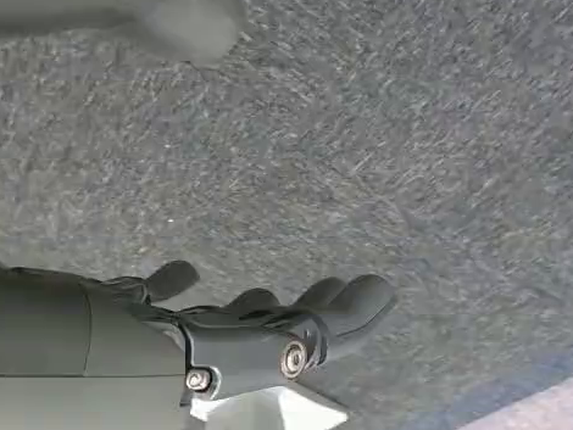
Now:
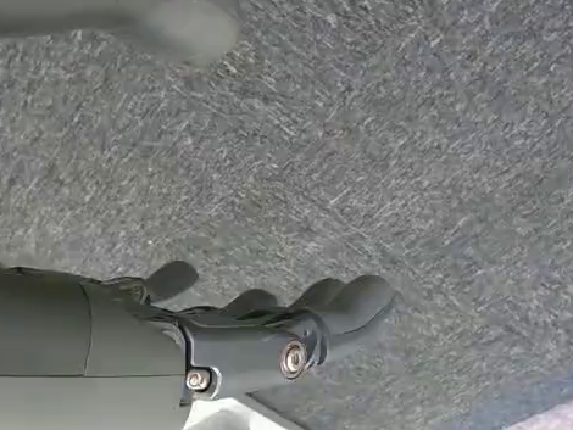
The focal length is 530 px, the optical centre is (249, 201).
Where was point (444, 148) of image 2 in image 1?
[468, 106]
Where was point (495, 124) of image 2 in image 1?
[521, 79]
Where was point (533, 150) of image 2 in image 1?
[561, 104]
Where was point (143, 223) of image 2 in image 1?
[162, 202]
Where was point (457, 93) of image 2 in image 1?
[481, 48]
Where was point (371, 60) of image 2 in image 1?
[389, 18]
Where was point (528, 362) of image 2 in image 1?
[561, 324]
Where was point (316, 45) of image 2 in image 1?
[331, 6]
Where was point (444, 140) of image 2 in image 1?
[468, 99]
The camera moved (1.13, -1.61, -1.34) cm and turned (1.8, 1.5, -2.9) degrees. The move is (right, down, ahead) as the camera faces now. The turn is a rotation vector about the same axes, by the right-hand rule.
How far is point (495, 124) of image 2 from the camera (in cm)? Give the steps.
In image 1: (521, 79)
Lens distortion: small
Corrected for the turn = (521, 79) rotated by (-1.8, -1.5, 2.9) degrees = (507, 111)
Disparity in y = 111 - 124 = -13 px
Pixels from centre = 111 - 201 = -90 px
Depth = (focal length · move down - pixels from centre · move ahead) / disparity = (530 · (-1.61) - (-90) · (-1.34)) / (-13) = (-853.3 - 120.6) / (-13) = -973.9 / (-13) = 74.9 cm
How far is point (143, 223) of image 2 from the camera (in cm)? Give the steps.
In image 1: (162, 202)
Lens distortion: small
Corrected for the turn = (162, 202) rotated by (-1.8, -1.5, 2.9) degrees = (147, 214)
Disparity in y = 214 - 223 = -9 px, too small to triangulate
Depth ≈ 91.9 cm
